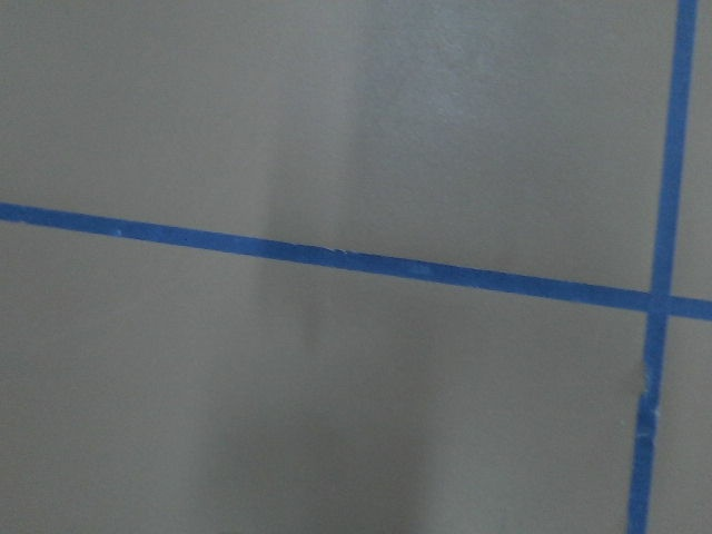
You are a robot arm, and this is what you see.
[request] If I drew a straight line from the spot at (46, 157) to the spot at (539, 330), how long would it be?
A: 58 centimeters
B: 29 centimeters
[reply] B
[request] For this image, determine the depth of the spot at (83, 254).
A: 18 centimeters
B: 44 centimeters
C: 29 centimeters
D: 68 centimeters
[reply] C
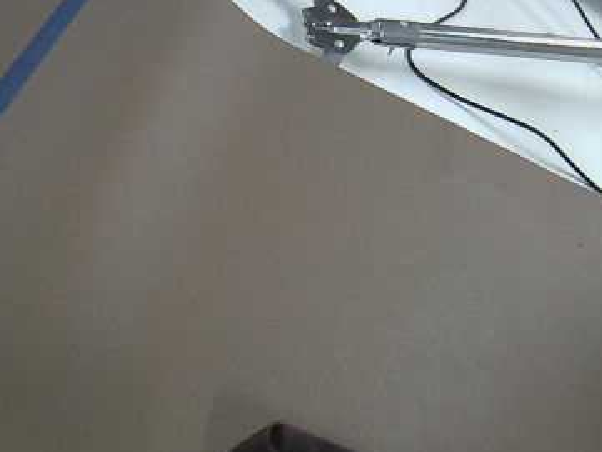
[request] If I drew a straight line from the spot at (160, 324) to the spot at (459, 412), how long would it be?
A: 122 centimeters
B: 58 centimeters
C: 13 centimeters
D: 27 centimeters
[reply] C
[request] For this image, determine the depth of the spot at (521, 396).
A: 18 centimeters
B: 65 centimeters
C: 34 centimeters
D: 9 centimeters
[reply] C
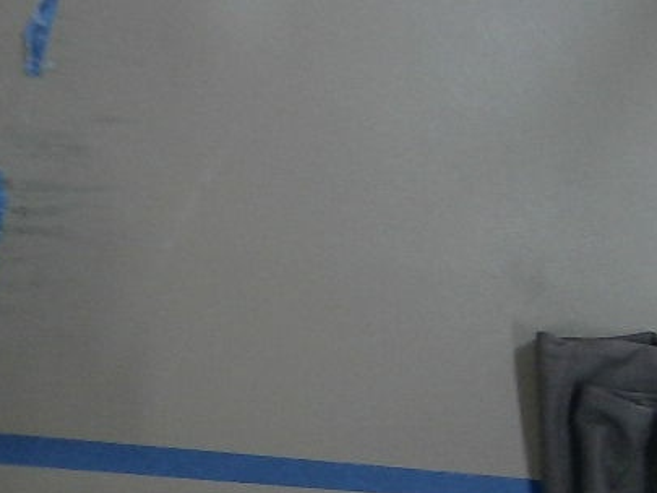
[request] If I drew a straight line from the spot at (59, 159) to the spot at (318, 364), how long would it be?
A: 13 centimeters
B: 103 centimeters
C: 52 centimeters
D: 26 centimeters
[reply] A
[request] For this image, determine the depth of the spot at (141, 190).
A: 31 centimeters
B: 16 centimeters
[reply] A
